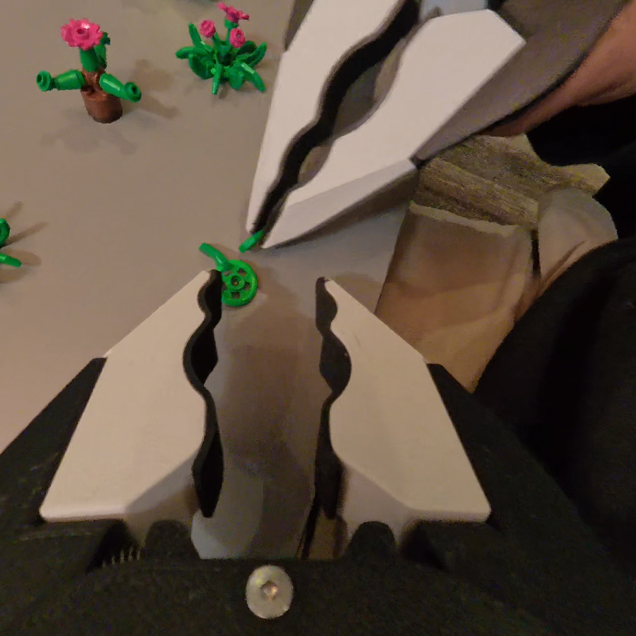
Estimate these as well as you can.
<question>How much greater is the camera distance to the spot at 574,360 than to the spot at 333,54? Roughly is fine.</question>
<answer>41mm</answer>
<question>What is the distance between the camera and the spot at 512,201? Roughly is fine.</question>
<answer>1210mm</answer>
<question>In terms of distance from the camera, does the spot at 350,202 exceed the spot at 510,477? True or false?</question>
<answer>true</answer>
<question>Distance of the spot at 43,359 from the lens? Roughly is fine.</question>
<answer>136mm</answer>
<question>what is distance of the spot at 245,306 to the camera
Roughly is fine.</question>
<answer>163mm</answer>
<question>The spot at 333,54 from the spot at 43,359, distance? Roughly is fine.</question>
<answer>146mm</answer>
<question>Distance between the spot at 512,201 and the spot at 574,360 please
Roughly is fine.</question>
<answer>1179mm</answer>
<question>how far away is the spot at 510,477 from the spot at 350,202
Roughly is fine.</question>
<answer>100mm</answer>
